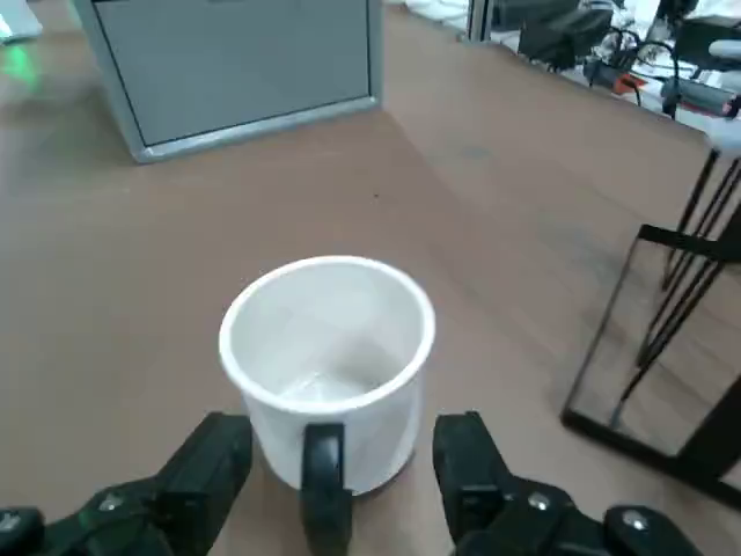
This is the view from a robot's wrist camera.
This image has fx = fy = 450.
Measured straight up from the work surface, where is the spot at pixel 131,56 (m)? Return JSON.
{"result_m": 0.114}

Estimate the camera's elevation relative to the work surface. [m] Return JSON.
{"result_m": 0.229}

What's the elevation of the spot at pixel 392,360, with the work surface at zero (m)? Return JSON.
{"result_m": 0.035}

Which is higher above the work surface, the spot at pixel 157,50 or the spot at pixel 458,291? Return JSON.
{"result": "spot at pixel 157,50"}

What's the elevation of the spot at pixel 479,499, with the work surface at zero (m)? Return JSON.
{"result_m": 0.125}

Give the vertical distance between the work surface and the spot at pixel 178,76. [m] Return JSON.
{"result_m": 0.086}

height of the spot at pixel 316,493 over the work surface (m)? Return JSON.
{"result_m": 0.068}

